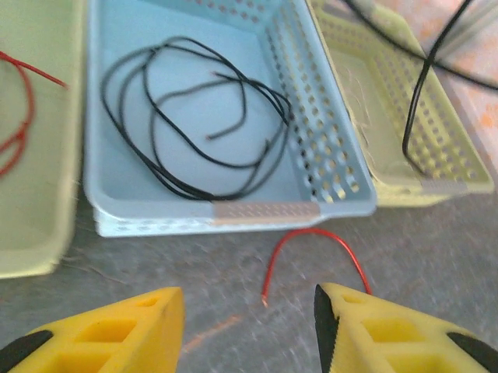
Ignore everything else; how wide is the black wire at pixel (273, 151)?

180 millimeters

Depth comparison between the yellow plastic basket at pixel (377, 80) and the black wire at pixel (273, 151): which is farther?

the yellow plastic basket

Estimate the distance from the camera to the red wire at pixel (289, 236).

291 millimeters

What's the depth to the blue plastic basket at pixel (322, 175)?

293 millimeters

